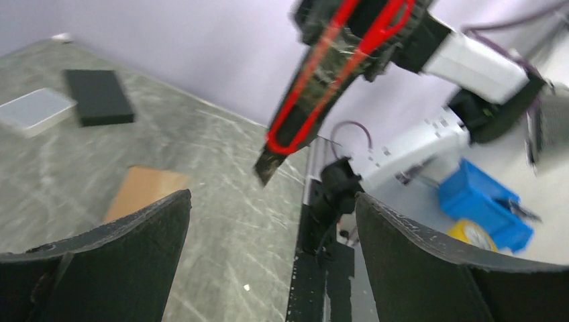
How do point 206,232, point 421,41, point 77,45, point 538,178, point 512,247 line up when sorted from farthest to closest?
point 538,178 > point 512,247 > point 77,45 > point 206,232 > point 421,41

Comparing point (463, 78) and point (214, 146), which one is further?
point (214, 146)

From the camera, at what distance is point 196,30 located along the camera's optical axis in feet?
2.29

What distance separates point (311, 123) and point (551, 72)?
0.77m

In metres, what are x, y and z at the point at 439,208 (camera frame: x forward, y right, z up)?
(0.829, 0.447, -0.133)

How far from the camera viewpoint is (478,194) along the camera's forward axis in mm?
745

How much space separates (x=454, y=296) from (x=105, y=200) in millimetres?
529

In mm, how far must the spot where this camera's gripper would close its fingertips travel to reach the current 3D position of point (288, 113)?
70

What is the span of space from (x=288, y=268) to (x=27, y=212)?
411 mm

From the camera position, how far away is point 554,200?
3.308 ft

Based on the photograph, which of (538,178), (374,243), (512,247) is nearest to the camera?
(374,243)

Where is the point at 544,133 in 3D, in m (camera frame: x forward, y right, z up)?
(0.596, 0.543, 0.061)

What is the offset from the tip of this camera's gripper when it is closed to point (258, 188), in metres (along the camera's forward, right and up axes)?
(0.473, -0.048, -0.037)

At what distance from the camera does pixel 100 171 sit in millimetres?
506

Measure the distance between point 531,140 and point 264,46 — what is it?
611 millimetres

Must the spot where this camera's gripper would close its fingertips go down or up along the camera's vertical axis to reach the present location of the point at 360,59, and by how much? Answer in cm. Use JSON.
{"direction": "up", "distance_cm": 7.3}

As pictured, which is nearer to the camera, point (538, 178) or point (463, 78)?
point (463, 78)

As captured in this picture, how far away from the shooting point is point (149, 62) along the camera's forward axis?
770 millimetres

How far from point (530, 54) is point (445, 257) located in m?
0.79

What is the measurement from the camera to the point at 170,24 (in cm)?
69.9

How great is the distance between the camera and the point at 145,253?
0.10m

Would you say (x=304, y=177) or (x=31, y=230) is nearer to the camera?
(x=31, y=230)

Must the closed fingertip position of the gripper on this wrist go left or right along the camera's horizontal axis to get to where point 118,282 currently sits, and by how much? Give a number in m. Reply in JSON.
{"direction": "left", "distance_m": 0.043}

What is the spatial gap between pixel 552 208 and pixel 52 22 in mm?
1645

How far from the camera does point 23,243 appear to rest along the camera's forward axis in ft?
1.27

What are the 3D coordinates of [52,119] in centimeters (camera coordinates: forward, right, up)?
(52.3, -42.4, 8.0)

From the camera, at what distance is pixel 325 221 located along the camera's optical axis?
590mm
